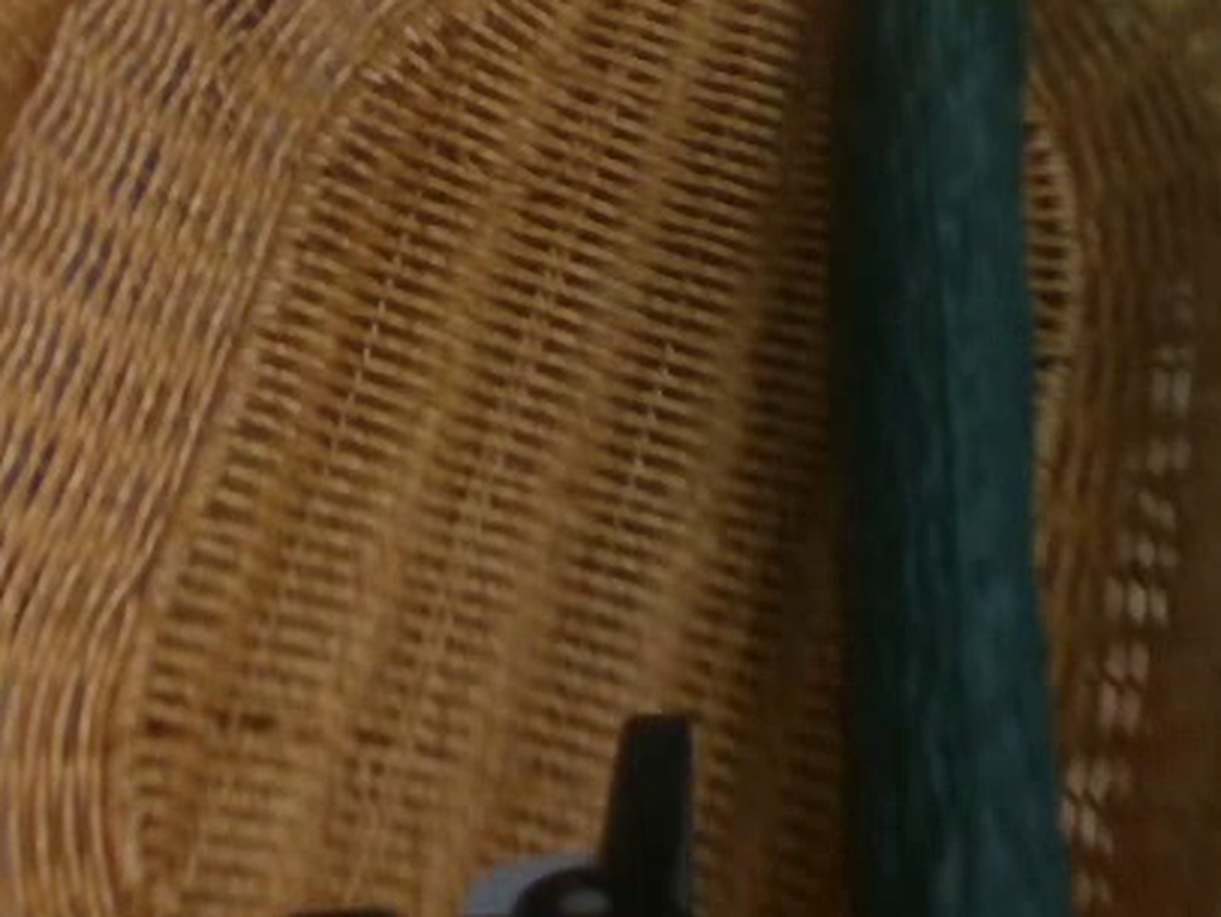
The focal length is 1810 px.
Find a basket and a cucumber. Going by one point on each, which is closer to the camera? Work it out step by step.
Basket: at (272, 506), depth ≈ 37.9 cm
Cucumber: at (948, 476), depth ≈ 33.5 cm
Comparison: 33.5 < 37.9
Closer to the camera: cucumber
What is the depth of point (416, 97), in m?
0.406
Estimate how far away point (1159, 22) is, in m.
0.382
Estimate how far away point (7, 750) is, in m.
0.354
